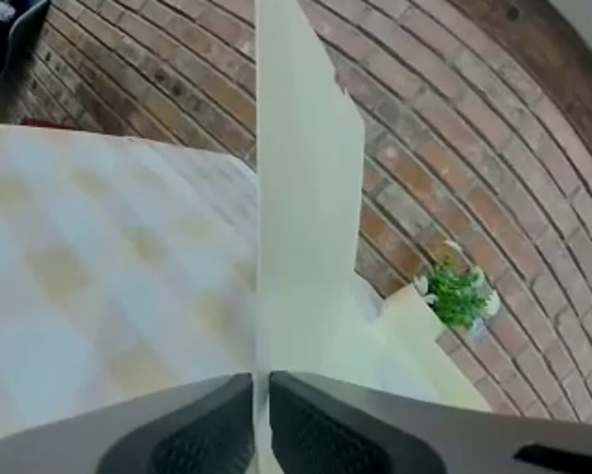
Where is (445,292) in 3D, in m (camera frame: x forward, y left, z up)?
(0.452, -0.256, -0.092)

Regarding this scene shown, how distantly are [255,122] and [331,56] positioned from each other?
0.201 m

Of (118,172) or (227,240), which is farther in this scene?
(227,240)

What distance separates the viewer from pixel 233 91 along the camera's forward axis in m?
0.540

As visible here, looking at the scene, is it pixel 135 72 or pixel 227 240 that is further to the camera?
pixel 135 72

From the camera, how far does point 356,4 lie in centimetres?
46.5

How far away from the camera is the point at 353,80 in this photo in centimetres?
49.9

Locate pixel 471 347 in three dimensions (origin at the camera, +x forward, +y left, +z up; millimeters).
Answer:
(553, -391, -239)

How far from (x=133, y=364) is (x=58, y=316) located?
0.150ft

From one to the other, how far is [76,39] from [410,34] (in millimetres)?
890

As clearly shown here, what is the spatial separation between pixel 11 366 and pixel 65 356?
0.97 inches

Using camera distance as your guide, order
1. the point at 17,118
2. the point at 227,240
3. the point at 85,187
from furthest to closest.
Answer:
the point at 17,118, the point at 227,240, the point at 85,187

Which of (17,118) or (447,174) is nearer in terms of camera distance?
(447,174)

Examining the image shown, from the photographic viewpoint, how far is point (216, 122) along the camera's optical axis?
0.558m

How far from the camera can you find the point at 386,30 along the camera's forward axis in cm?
46.8

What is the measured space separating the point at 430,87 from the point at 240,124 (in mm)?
380

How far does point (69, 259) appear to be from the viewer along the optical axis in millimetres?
131

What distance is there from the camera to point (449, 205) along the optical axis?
51.3cm

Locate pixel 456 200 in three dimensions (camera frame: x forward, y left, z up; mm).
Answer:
(509, -309, 71)

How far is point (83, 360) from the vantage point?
0.101 metres

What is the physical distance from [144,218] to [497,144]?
599 mm

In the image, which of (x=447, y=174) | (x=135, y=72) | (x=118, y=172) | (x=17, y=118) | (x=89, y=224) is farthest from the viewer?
(x=17, y=118)

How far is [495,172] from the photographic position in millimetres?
485
